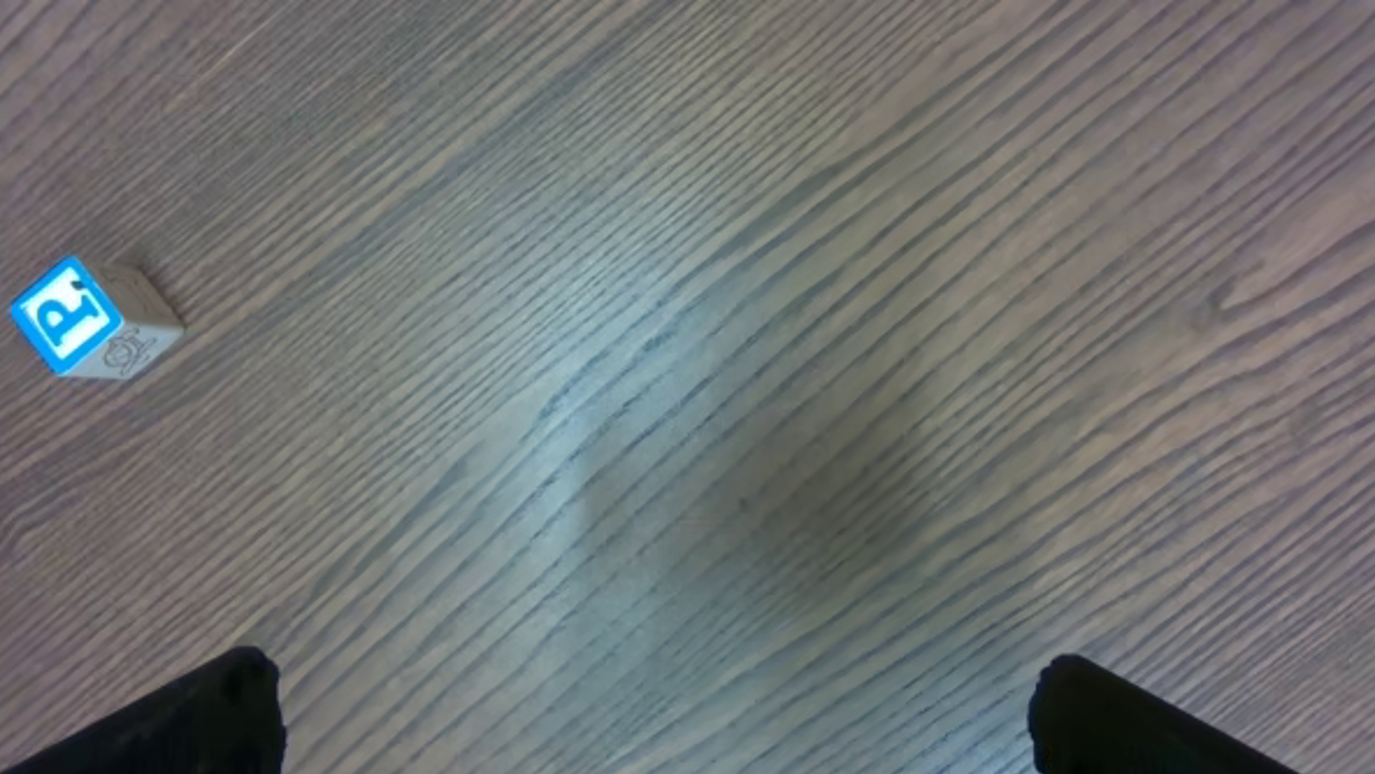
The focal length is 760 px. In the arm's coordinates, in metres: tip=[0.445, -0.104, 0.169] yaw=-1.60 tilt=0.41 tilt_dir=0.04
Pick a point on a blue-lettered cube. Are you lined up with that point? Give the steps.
Blue-lettered cube: pixel (94, 317)
Where the gripper would land: (689, 504)
Offset right in the picture ≈ -0.199 m
Offset up in the picture ≈ 0.063 m
Picture right, in the arm's axes = (cos(yaw), sin(yaw)) = (cos(-1.60), sin(-1.60)) = (-0.029, -1.000)
Picture up, in the arm's axes = (-sin(yaw), cos(yaw)) = (1.000, -0.029)
Move = offset right · picture right + offset up · picture up = -0.199 · (-0.029, -1.000) + 0.063 · (1.000, -0.029) = (0.069, 0.197) m
Target = tip + move = (0.445, -0.104) + (0.069, 0.197) = (0.514, 0.093) m
Distance to move = √(0.069² + 0.197²) = 0.209 m
Lined up (within 0.02 m)? 0.209 ≥ 0.02, so no
